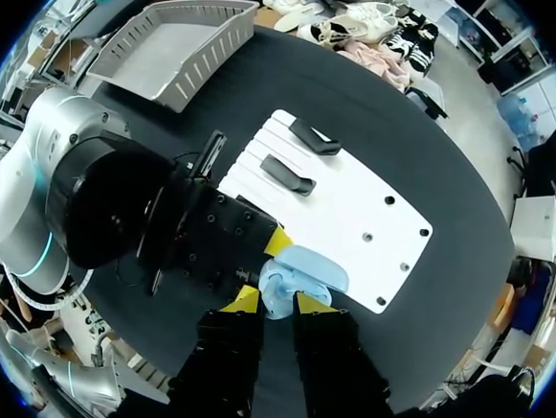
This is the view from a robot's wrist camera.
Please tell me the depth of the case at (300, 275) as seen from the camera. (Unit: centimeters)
About 11.1 cm from the camera.
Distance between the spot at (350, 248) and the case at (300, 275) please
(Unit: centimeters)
They're about 16.4 cm apart.
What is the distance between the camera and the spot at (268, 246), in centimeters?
Maybe 12.4 cm.
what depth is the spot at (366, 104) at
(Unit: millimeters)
I'd estimate 266 mm.
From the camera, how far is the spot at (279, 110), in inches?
10.3 in from the camera.
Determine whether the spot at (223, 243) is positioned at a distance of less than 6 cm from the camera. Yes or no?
no
